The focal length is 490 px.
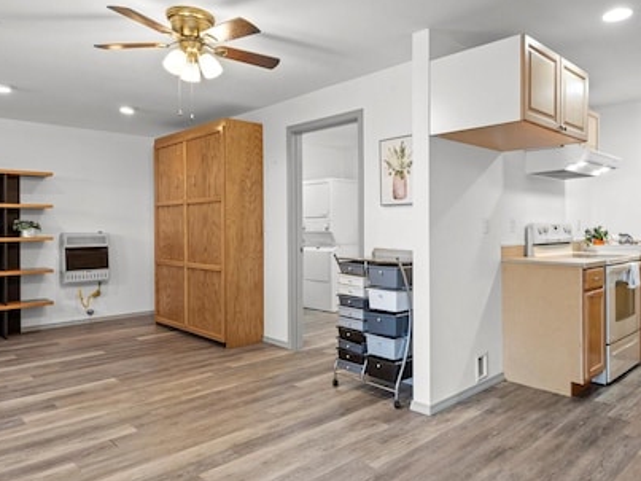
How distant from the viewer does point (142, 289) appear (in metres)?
7.04

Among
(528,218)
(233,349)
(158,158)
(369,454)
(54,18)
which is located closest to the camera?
(369,454)

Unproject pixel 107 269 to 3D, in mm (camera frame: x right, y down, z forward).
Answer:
(-2613, 360, 6572)

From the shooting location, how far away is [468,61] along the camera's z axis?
2888mm

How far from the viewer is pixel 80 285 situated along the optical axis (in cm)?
662

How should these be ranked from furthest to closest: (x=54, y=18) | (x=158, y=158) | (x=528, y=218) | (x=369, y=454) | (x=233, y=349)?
(x=158, y=158) > (x=233, y=349) > (x=528, y=218) > (x=54, y=18) > (x=369, y=454)

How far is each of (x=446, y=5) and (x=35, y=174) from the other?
5096mm

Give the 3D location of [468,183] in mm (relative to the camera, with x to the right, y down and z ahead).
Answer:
(1055, -401, 3368)

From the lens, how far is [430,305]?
310 cm

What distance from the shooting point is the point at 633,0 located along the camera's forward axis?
98.8 inches

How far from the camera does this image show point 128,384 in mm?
4022

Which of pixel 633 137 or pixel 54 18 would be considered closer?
pixel 54 18

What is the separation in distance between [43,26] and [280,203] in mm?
2358

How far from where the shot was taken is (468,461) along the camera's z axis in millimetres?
2463

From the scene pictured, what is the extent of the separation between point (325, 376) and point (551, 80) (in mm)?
2732

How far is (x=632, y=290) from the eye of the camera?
12.4 ft

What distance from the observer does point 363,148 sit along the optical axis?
158 inches

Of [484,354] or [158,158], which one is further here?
[158,158]

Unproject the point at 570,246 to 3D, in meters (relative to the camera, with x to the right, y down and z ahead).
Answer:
(2.35, 0.05, 4.35)

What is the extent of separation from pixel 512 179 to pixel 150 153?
5079mm

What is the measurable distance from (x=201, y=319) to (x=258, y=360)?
1.17m

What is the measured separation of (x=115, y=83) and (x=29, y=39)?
99 centimetres

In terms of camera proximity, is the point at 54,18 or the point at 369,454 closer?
the point at 369,454
